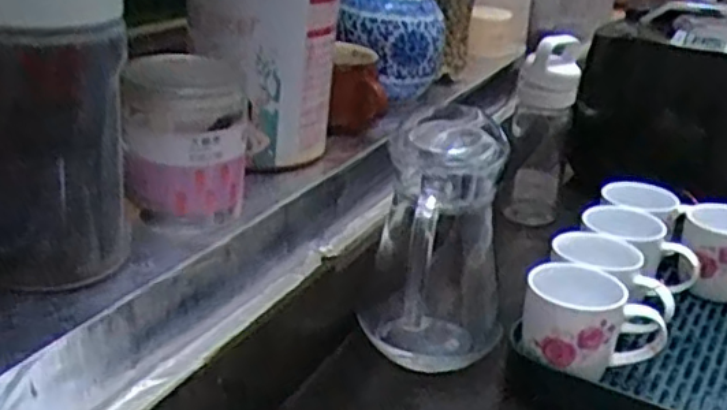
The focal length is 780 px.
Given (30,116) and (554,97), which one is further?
(554,97)

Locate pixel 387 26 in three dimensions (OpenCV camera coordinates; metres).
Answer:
(0.024, -0.180, 0.783)

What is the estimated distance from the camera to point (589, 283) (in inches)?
26.45

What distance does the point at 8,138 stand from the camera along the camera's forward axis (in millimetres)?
453

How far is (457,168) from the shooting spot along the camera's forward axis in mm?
619

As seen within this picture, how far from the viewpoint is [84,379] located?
445 mm

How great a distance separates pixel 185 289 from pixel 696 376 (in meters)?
0.443

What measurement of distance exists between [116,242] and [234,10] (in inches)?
8.61

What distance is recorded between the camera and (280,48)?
605 mm

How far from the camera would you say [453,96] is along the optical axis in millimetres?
924

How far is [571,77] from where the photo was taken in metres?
0.923

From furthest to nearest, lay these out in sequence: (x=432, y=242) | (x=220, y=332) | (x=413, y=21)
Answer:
1. (x=413, y=21)
2. (x=432, y=242)
3. (x=220, y=332)

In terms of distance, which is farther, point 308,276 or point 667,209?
point 667,209

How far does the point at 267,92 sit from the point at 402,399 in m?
0.274

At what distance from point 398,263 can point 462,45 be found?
0.340 m

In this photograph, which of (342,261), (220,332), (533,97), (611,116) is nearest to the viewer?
(220,332)

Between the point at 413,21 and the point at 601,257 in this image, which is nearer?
the point at 601,257

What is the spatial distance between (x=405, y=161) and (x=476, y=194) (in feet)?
0.220

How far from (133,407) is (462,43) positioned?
613 millimetres

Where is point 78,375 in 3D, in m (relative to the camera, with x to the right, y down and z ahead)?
(-0.161, 0.096, 0.440)

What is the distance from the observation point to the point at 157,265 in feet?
1.618

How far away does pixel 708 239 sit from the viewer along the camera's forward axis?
0.765 m

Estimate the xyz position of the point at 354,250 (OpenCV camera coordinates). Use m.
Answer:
(-0.008, 0.041, 0.696)
